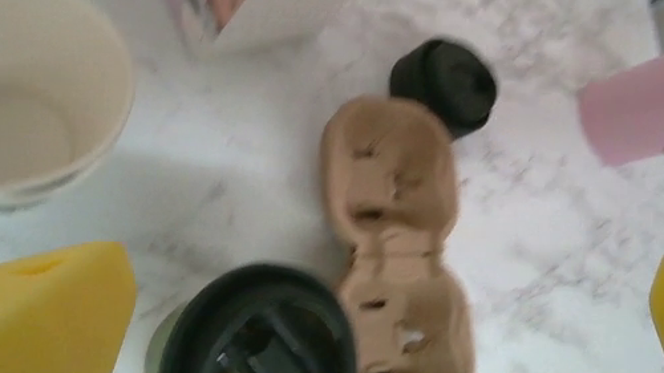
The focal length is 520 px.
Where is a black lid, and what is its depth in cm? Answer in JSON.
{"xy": [259, 353], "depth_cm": 21.0}
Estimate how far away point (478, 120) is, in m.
0.439
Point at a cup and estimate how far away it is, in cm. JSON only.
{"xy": [49, 68], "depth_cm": 24.1}
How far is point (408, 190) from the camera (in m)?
0.401
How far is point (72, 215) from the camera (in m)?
0.293
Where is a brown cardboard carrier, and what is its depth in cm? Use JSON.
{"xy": [385, 153], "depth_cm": 40.6}
